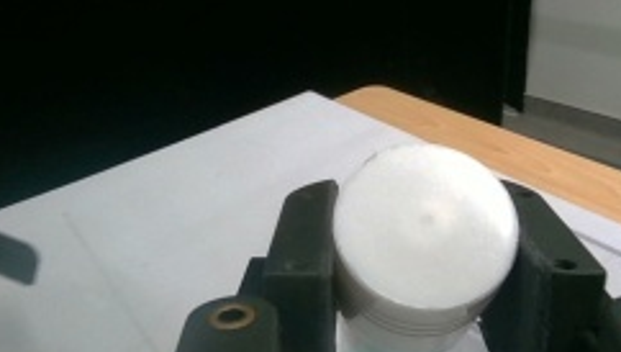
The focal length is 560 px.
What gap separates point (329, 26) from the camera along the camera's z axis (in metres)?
1.162

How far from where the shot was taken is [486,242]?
0.267ft

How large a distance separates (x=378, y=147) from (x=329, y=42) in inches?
26.97

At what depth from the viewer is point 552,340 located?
0.242 ft

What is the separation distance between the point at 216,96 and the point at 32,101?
30.3 centimetres

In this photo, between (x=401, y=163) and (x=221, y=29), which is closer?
(x=401, y=163)

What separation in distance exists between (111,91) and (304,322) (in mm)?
899

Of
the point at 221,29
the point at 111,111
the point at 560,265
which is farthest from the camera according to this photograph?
the point at 221,29

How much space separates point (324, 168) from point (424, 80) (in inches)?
38.23

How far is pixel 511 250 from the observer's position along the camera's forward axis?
0.081 m

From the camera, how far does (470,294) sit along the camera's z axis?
3.11 inches

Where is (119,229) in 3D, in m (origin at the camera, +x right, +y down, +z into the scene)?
(-0.156, 0.045, 0.470)

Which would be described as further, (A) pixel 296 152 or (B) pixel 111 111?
(B) pixel 111 111

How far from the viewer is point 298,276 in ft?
0.246

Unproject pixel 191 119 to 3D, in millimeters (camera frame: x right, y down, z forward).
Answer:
(-208, -99, 1010)

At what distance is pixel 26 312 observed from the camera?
15.50 inches

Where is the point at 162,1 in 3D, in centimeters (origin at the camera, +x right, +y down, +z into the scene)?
(-23.1, -27.6, 91.5)

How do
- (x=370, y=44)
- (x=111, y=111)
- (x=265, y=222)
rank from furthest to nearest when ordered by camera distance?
1. (x=370, y=44)
2. (x=111, y=111)
3. (x=265, y=222)

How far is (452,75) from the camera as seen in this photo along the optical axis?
1.472 metres

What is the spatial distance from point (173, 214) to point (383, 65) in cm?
92.7

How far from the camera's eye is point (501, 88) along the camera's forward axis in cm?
156.4

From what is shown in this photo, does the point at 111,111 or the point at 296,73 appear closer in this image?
the point at 111,111

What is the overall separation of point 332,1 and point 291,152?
0.683 m
